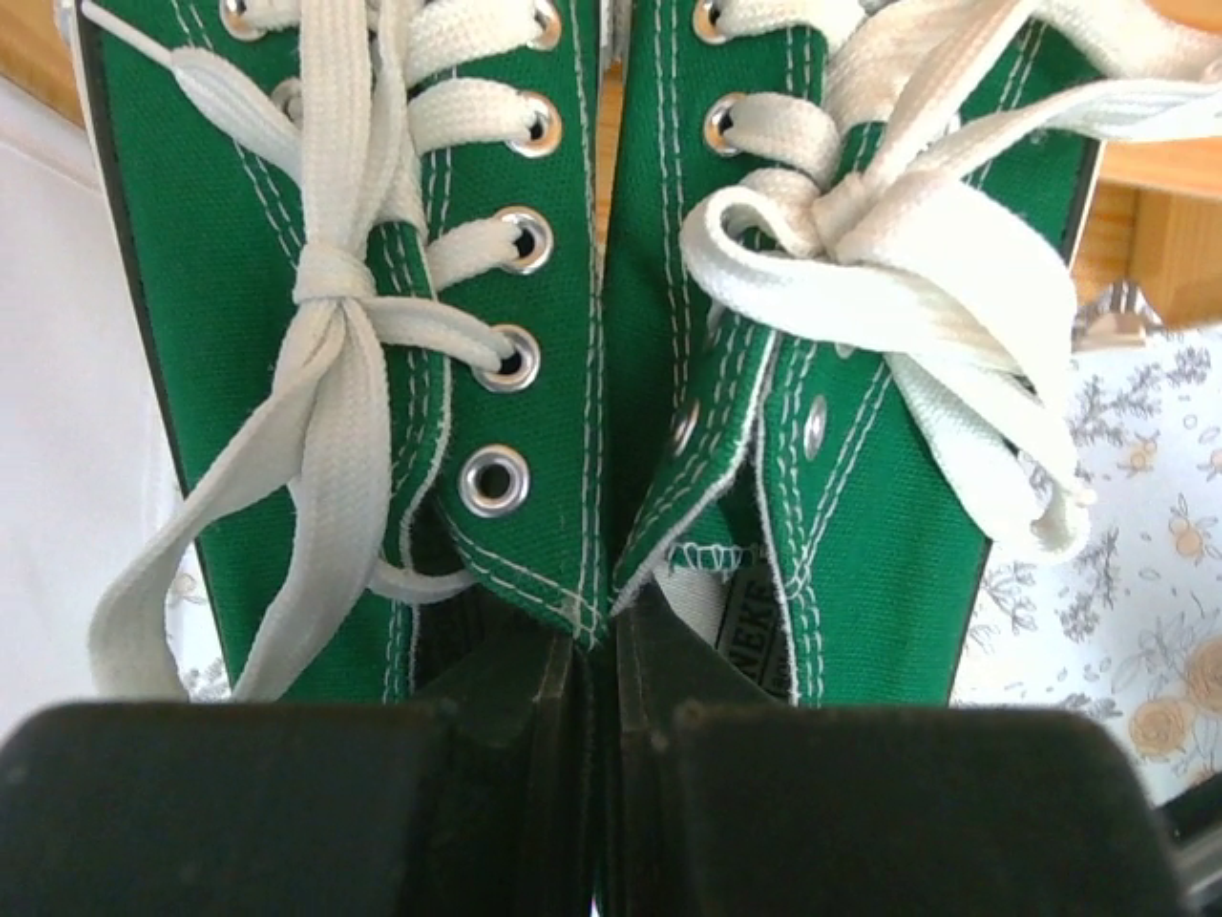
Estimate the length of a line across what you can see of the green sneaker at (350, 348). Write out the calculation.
Physical size ≈ 6.8 cm
Edge pixels: (149, 352), (600, 344)
Apparent size = √((600 − 149)² + (352 − 344)²) = 451 px
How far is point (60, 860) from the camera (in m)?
0.030
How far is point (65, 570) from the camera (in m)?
0.236
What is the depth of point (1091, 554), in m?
0.342
